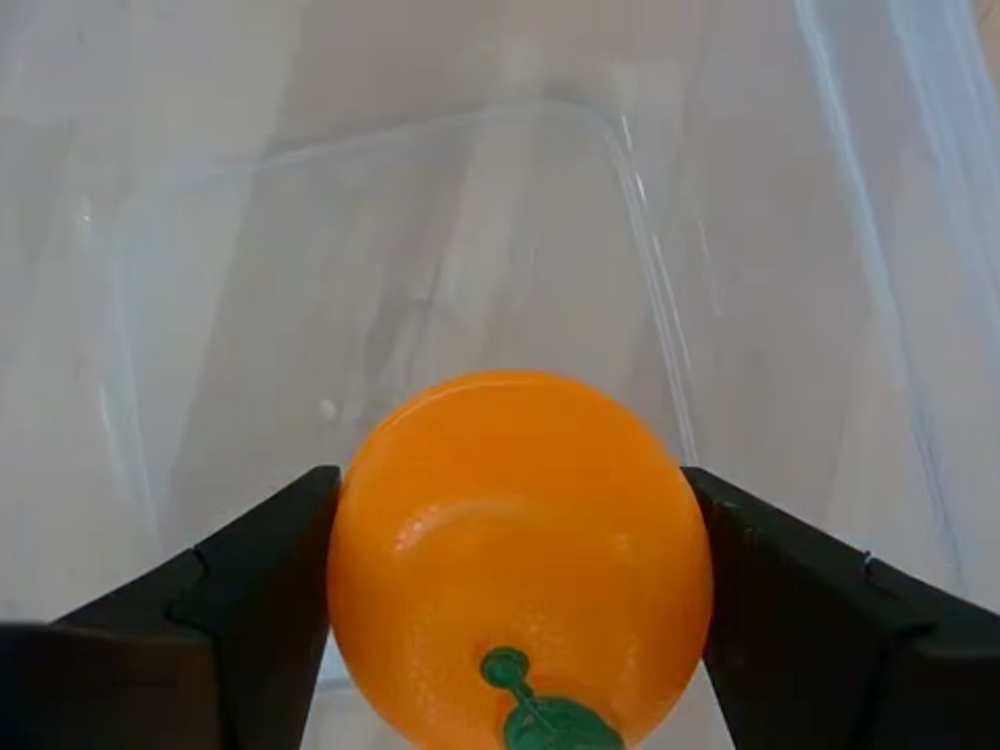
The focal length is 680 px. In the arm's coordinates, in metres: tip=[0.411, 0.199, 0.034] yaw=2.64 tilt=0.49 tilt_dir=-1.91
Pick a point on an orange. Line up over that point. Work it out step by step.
Orange: at (517, 551)
Where the gripper would land: (512, 499)
Gap right in the picture ≈ 0.001 m
Gap up in the picture ≈ -0.005 m
Picture right, in the arm's axes = (cos(yaw), sin(yaw)) = (cos(2.64), sin(2.64)) = (-0.877, 0.481)
Picture up, in the arm's axes = (-sin(yaw), cos(yaw)) = (-0.481, -0.877)
Move = gap right × picture right + gap up × picture up = 0.001 × (-0.877, 0.481) + (-0.005) × (-0.481, -0.877) = (0.002, 0.005) m
Target = tip + move = (0.411, 0.199) + (0.002, 0.005) = (0.413, 0.204) m
Distance to move = √(0.002² + 0.005²) = 0.005 m
Already lined up (within 0.02 m)? 0.005 < 0.02, so yes
